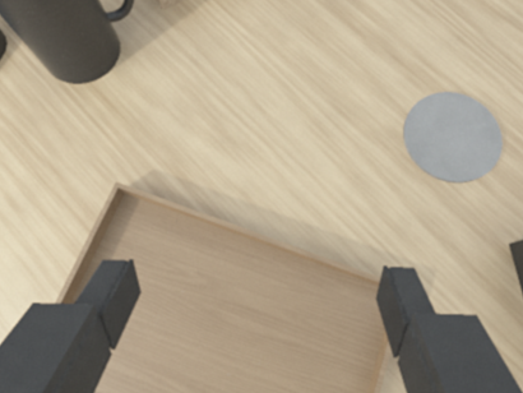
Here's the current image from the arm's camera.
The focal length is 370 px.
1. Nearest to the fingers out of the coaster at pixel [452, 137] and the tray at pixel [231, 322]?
tray
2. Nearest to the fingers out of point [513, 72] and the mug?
mug
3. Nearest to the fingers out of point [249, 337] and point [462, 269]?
point [249, 337]
